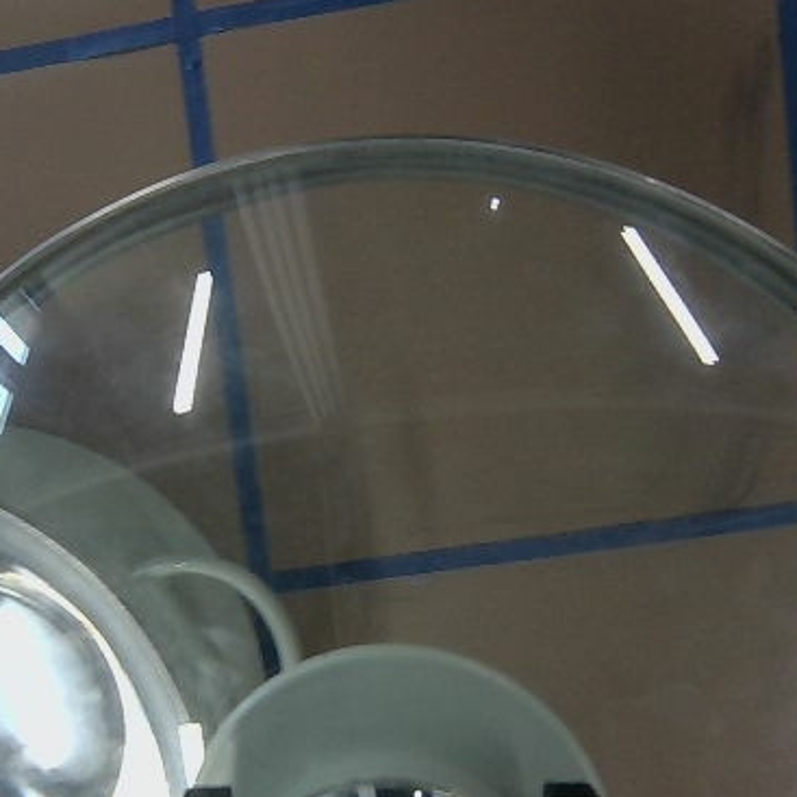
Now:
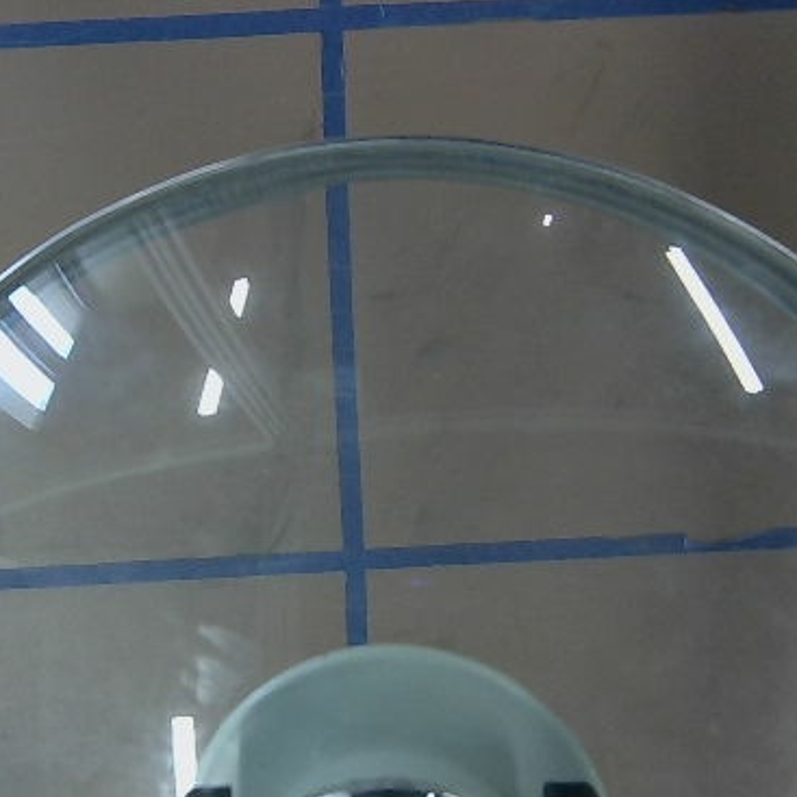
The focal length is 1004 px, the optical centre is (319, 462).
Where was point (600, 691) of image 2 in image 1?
out of view
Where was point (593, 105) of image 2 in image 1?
out of view
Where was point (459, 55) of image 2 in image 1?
out of view
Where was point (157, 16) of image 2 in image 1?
out of view
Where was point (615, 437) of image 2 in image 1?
out of view
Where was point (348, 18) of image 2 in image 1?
out of view
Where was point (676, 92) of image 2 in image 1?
out of view
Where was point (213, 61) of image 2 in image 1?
out of view
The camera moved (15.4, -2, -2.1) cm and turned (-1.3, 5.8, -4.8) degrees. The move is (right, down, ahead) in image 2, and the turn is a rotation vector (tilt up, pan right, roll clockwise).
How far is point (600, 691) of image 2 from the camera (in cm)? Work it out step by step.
Match in image 1: out of view, so can't triangulate
Estimated depth ≈ 46.8 cm
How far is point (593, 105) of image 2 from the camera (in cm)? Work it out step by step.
Match in image 1: out of view, so can't triangulate
Estimated depth ≈ 43.7 cm
